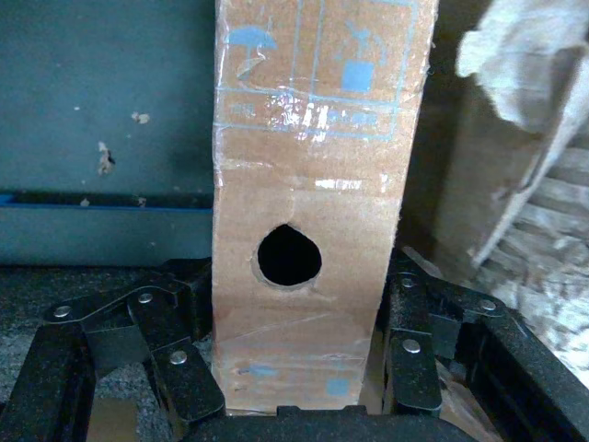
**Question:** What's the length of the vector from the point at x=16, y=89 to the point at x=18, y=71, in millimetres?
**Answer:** 11 millimeters

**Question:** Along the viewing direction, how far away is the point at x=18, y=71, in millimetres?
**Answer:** 234 millimeters

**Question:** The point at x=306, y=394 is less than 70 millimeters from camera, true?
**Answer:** no

